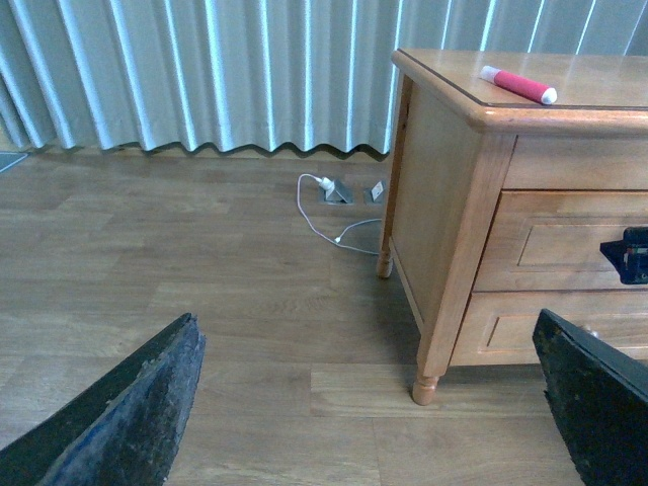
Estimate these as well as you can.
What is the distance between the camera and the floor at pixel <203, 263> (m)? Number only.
1.021

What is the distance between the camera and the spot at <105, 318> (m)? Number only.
0.855

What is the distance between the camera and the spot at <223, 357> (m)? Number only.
0.774

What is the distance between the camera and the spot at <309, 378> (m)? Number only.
0.739

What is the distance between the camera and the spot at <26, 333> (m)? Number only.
0.810

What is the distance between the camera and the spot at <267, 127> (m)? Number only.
1.533

